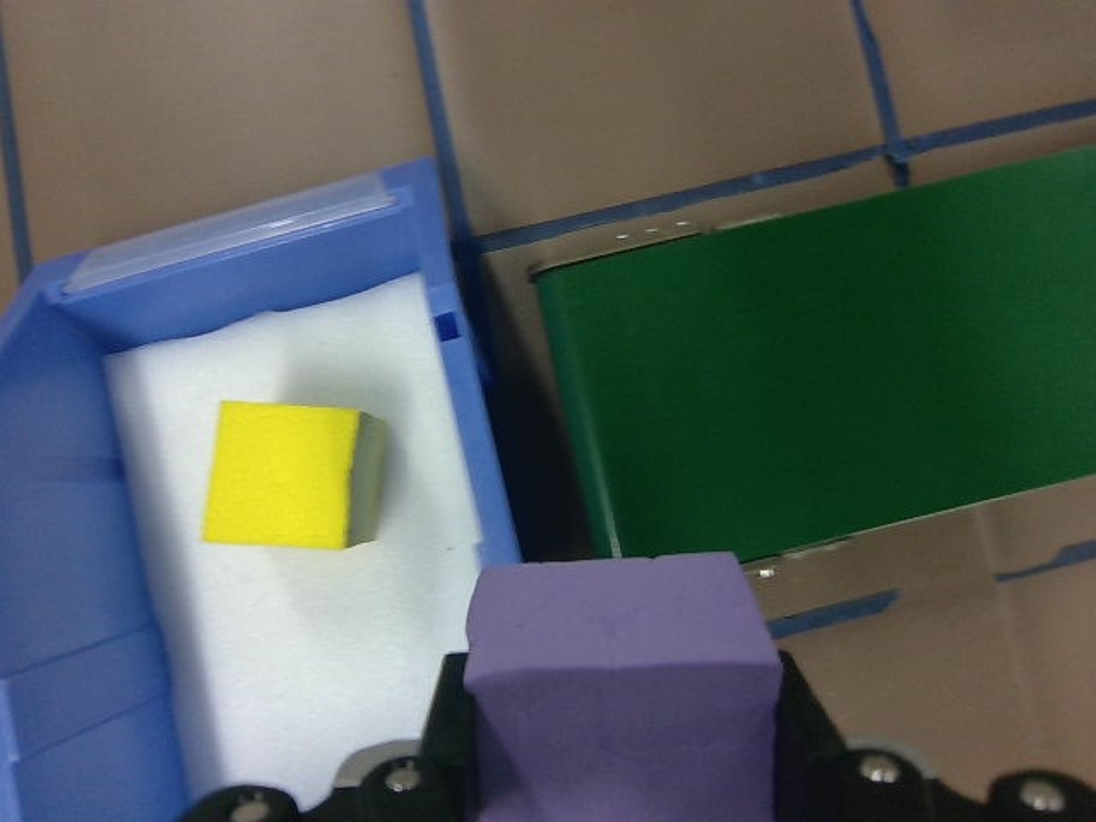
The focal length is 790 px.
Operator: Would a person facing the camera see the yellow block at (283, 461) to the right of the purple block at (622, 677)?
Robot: Yes
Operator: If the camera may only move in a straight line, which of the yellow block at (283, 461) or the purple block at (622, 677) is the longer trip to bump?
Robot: The yellow block
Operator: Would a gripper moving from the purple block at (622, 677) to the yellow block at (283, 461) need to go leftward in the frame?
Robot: Yes
